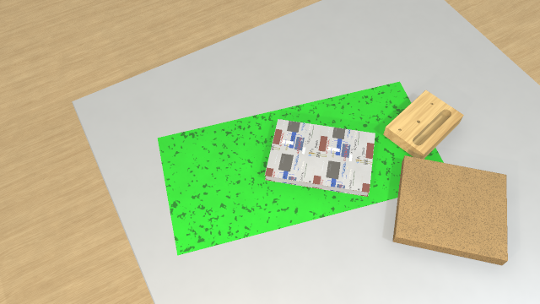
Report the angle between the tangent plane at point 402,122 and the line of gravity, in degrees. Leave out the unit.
90

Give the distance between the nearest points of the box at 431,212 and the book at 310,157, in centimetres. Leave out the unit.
5.4

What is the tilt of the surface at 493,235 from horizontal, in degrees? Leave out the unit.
0

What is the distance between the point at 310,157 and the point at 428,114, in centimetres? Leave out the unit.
25.4

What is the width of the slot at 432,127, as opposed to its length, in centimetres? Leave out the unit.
2.0

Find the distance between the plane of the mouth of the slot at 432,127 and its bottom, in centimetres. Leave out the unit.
2.0

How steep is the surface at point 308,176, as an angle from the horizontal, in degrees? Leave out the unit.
0

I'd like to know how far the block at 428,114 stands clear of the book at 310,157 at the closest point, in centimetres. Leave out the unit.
2.1

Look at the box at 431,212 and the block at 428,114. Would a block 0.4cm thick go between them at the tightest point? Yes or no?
yes

